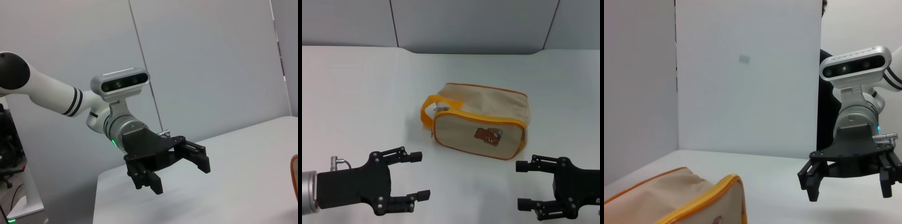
closest between the spot at (x=840, y=134) and the bag at (x=688, y=205): the bag at (x=688, y=205)
the spot at (x=733, y=144) range from camera: 38.3 in
est. distance the bag at (x=688, y=205) to the spot at (x=840, y=134): 10.5 in
the spot at (x=684, y=91) camera range: 38.8 in
